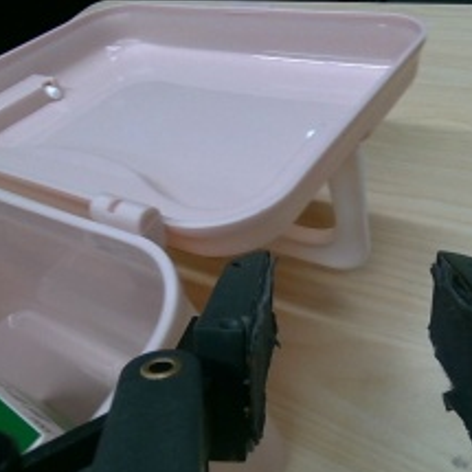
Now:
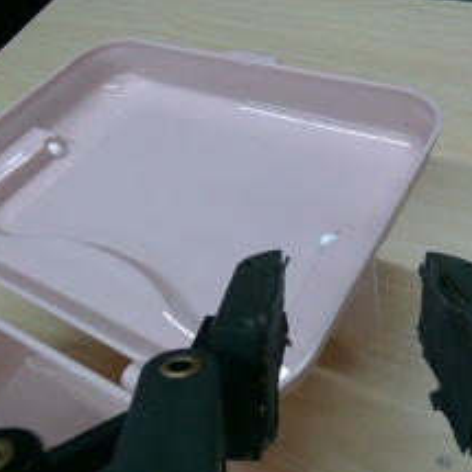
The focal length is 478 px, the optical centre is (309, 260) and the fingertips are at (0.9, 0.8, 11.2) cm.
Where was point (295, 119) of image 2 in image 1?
[286, 60]
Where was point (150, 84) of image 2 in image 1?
[152, 46]
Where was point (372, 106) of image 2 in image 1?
[358, 36]
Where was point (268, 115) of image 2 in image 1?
[261, 60]
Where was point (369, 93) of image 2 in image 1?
[356, 22]
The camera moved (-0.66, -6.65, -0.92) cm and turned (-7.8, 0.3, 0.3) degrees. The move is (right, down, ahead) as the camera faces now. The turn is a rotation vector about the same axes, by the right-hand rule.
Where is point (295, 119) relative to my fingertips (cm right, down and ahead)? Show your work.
Match in image 1: (286, 60)
Lens distortion: small
Without the rotation = (286, 60) rotated by (7.8, -0.3, -0.3) degrees = (280, -22)
Parallax in y = -22 − 119 = -141 px
Pixels from centre = -22 − 260 = -282 px
Depth = (focal length × move down − pixels from centre × move ahead) / parallax = (478 × (-6.65) − (-282) × (-0.92)) / (-141) = (-3178.7 − 259.44) / (-141) = -3438.14 / (-141) = 24.4 cm
Right of the camera = (x − centre x) × depth / focal length = (295 − 309) × 24.4 / 478 = -0.7 cm
Down from the camera = (y − centre y) × depth / focal length = (119 − 260) × 24.4 / 478 = -7.2 cm
From the fingertips = (right, down, depth) − fingertips = (-0.7, -7.2, 24.4) − (0.9, 0.8, 11.2) = (-1.6, -8.0, 13.2) cm
Between the fingers? no
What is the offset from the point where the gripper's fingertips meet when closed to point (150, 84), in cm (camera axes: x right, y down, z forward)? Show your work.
Match in image 1: (152, 46)
Lens distortion: small
Without the rotation = (152, 46) rotated by (7.8, -0.3, -0.3) degrees = (136, -37)
Parallax in y = -37 − 84 = -121 px
Pixels from centre = -37 − 260 = -297 px
Depth = (focal length × move down − pixels from centre × move ahead) / parallax = (478 × (-6.65) − (-297) × (-0.92)) / (-121) = (-3178.7 − 273.24) / (-121) = -3451.94 / (-121) = 28.5 cm
Right of the camera = (x − centre x) × depth / focal length = (150 − 309) × 28.5 / 478 = -9.5 cm
Down from the camera = (y − centre y) × depth / focal length = (84 − 260) × 28.5 / 478 = -10.5 cm
From the fingertips = (right, down, depth) − fingertips = (-9.5, -10.5, 28.5) − (0.9, 0.8, 11.2) = (-10.4, -11.3, 17.3) cm
Between the fingers? no
